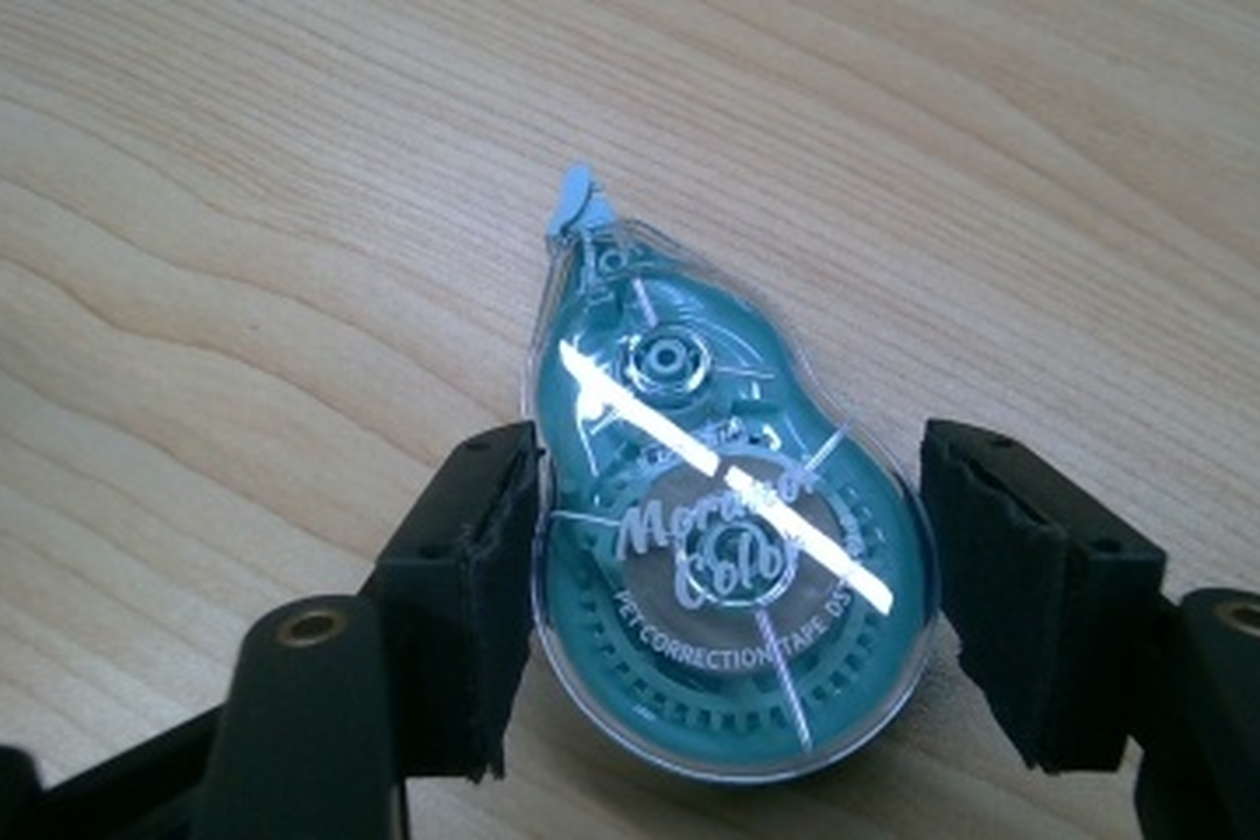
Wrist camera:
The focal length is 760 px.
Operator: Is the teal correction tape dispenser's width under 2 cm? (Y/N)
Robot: N
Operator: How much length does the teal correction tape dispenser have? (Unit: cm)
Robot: Approx. 5.8 cm
